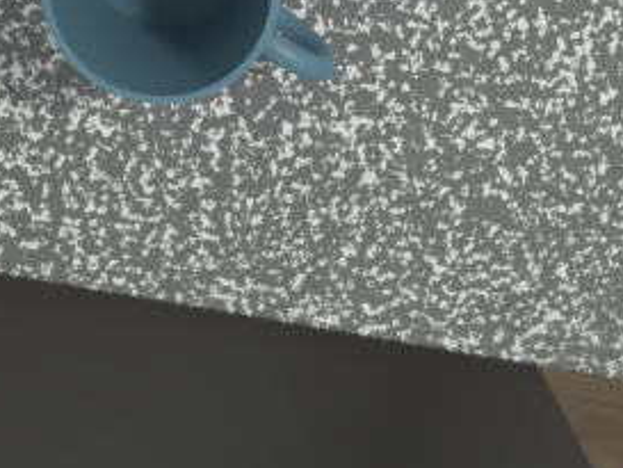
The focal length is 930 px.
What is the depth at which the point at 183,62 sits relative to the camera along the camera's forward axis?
1.127 feet

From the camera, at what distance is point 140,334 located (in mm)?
1002

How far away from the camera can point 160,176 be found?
1.393 feet

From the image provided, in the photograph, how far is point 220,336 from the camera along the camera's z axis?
40.95 inches

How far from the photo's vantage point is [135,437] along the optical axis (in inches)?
34.16

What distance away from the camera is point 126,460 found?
84.0cm
